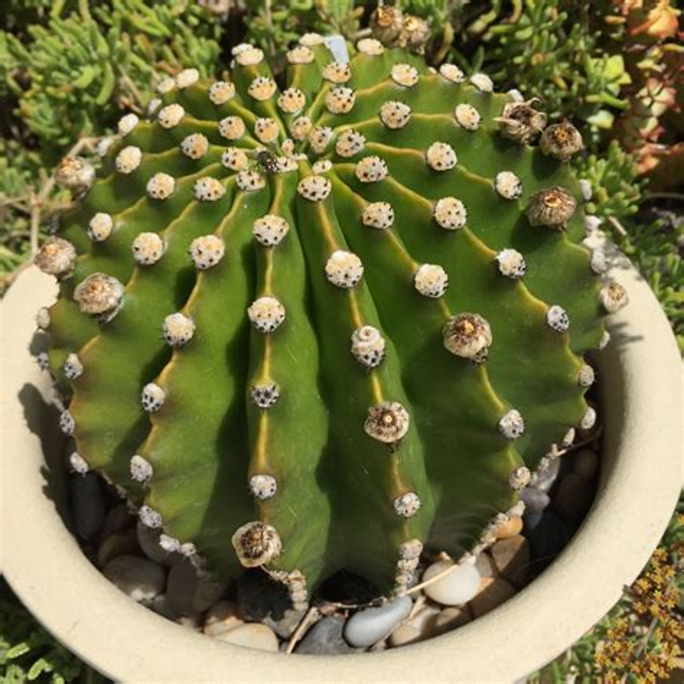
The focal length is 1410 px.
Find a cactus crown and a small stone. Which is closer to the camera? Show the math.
Cactus crown: at (326, 312), depth ~ 55.3 cm
Small stone: at (375, 622), depth ~ 65.9 cm
Comparison: 55.3 < 65.9
Closer: cactus crown
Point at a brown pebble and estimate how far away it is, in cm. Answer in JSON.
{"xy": [513, 559], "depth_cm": 68.8}
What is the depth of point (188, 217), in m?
0.568
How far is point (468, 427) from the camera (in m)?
0.569
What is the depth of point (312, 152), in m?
0.584
